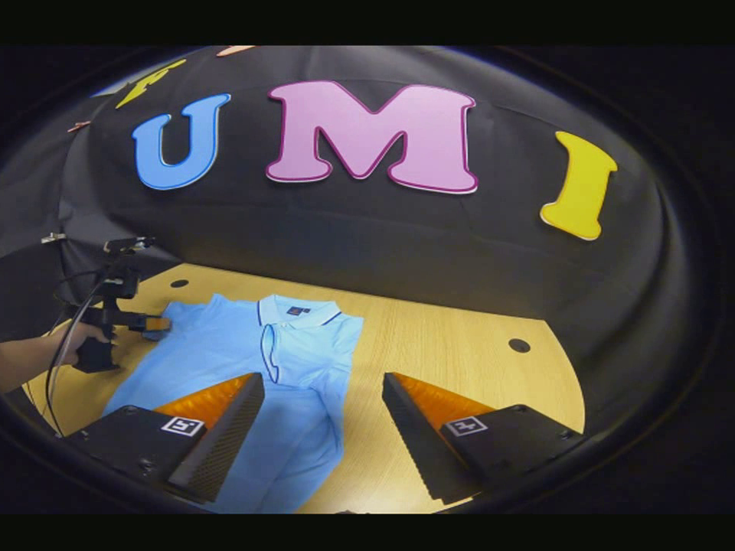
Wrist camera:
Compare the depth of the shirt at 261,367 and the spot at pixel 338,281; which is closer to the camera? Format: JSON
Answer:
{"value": "shirt at 261,367"}
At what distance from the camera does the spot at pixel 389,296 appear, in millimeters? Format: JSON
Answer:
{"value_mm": 589}
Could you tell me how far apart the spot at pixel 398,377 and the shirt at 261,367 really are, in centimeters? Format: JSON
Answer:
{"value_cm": 27.2}
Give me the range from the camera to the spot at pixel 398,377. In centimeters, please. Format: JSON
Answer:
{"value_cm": 14.0}
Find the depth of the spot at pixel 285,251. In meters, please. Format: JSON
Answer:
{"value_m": 0.528}
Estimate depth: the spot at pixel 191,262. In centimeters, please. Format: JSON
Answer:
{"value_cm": 59.3}
